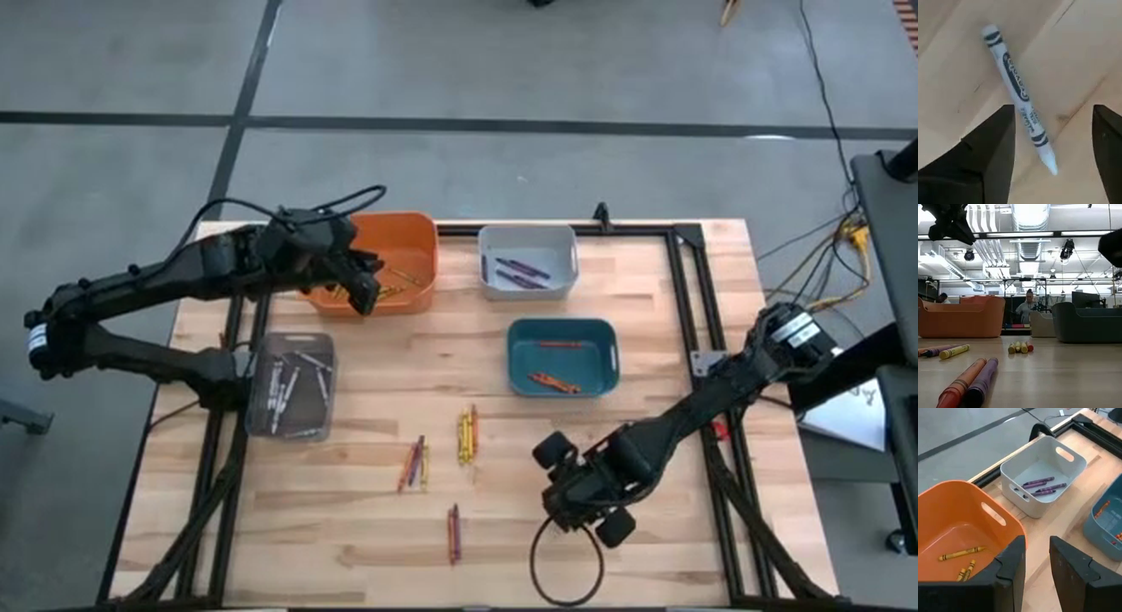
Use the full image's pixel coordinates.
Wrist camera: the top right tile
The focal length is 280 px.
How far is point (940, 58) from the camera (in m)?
0.155
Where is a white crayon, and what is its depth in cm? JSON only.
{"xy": [1019, 97], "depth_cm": 15.5}
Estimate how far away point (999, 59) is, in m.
0.152
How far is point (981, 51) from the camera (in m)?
0.155
